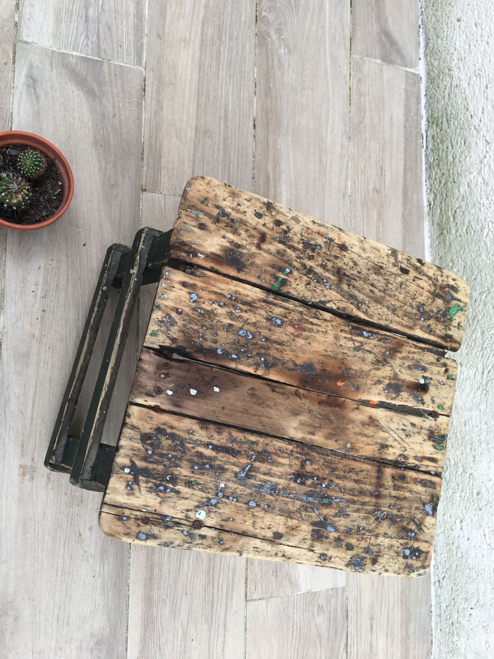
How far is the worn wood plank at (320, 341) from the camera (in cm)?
59.2
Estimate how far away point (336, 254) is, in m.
0.59
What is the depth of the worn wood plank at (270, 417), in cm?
58.3
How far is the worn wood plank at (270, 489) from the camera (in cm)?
57.1
